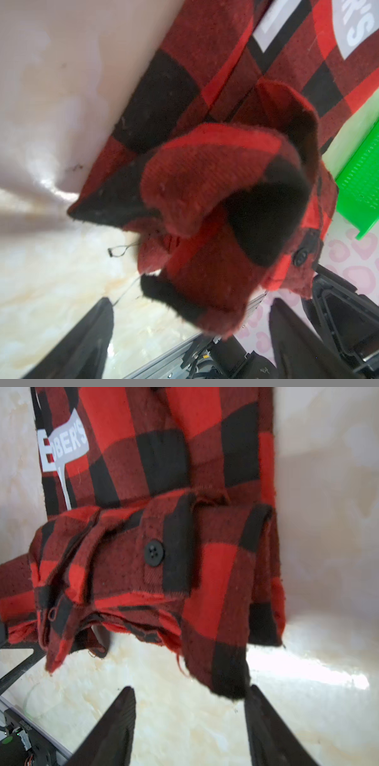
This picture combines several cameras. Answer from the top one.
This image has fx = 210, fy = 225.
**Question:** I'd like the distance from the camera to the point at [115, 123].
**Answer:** Estimated at 3.7 inches.

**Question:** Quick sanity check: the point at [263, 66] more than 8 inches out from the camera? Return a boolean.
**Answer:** False

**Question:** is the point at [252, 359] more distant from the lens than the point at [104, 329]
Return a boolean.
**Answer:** True

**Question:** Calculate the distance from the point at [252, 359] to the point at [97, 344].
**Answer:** 17.6 inches or so.

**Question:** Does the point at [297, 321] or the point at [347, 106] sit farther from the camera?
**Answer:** Looks like the point at [347, 106].

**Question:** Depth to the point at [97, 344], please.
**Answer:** Close to 3.2 inches.

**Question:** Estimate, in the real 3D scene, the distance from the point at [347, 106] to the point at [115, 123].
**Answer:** Roughly 6.9 inches in a straight line.

